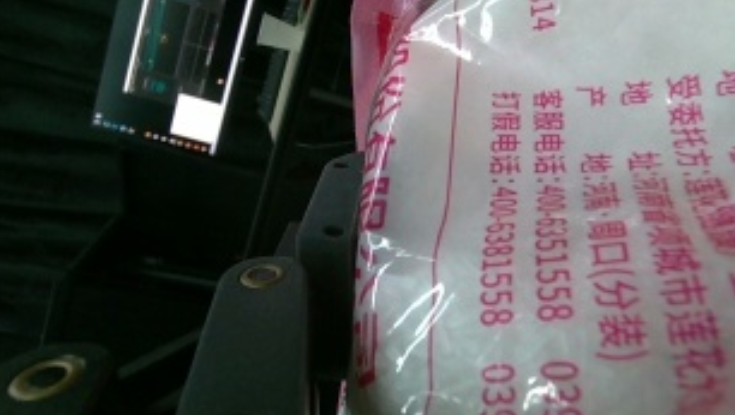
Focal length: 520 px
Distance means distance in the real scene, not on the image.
The point at x=27, y=293 and the point at x=238, y=202: distance? 85 cm
distance camera the point at x=174, y=109 165 cm
The point at x=267, y=10 is how far from the camera? 161 cm
